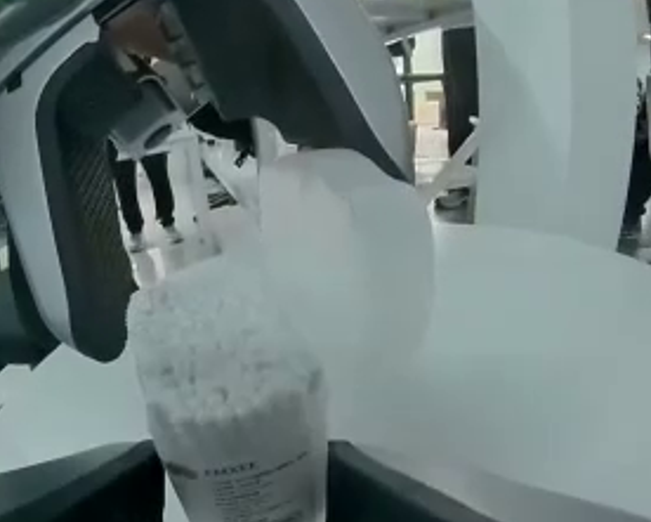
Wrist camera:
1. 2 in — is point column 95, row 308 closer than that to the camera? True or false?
false
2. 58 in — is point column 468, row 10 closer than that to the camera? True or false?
true
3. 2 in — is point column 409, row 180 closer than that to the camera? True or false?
false
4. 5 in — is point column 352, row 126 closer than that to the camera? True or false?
true
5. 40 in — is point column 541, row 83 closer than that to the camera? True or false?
true
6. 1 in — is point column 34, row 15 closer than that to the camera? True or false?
false
